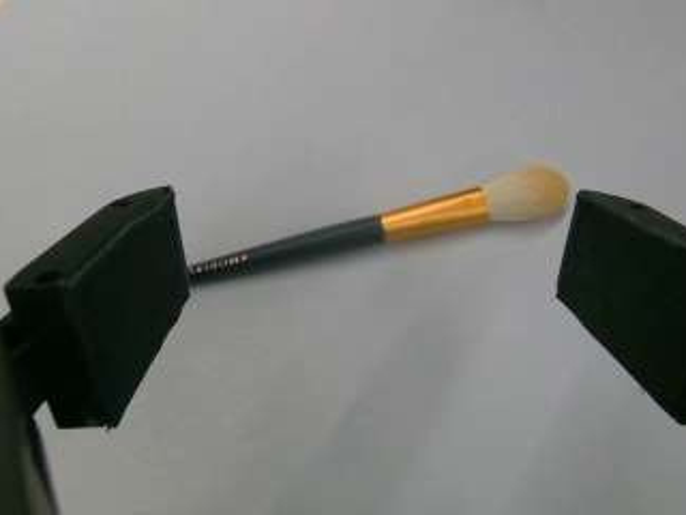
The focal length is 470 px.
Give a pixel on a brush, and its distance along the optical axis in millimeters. [365, 228], 201 millimetres
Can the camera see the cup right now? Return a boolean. false
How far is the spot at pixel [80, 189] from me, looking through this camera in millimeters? Around 241 millimetres.
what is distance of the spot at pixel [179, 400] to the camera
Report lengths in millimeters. About 184 millimetres from the camera.
